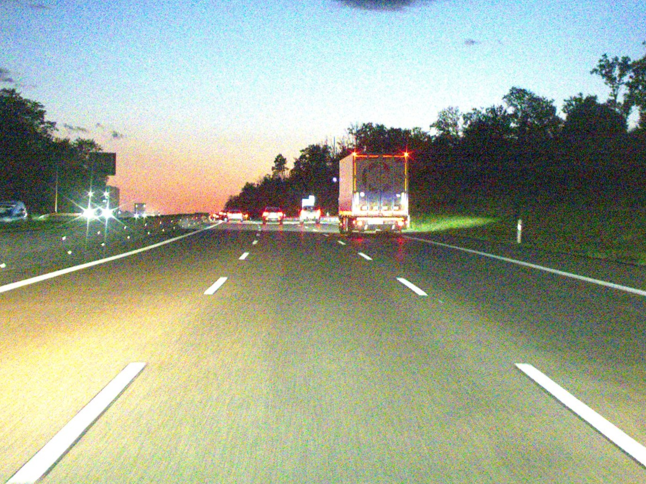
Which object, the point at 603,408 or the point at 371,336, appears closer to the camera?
the point at 603,408

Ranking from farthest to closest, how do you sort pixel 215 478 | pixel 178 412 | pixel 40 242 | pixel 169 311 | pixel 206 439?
pixel 40 242 → pixel 169 311 → pixel 178 412 → pixel 206 439 → pixel 215 478

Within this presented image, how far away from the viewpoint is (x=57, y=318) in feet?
63.3

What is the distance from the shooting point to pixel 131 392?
39.4ft

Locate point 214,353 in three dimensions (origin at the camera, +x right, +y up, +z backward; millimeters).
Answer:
(-1022, -1040, -15088)

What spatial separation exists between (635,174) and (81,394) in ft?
216

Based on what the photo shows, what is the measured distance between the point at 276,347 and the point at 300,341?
716mm

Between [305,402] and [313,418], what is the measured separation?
827mm

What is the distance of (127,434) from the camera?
9.96 metres

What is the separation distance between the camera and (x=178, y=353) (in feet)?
49.5

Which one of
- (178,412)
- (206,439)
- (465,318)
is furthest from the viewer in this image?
(465,318)

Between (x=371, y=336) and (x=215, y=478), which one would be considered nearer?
(x=215, y=478)

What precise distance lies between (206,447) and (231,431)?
2.25 feet

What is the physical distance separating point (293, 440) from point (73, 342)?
6488 mm

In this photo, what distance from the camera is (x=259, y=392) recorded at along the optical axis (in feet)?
39.7

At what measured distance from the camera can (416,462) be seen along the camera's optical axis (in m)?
9.10

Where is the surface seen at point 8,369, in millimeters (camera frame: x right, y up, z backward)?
(-2648, -1070, -13582)

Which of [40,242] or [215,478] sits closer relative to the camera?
[215,478]

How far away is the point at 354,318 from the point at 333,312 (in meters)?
0.96

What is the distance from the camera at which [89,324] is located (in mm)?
18392

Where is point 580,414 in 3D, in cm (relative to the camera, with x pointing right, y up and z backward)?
(176, -117, -1096)

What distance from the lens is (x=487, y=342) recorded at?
16.2m

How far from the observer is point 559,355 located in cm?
1490
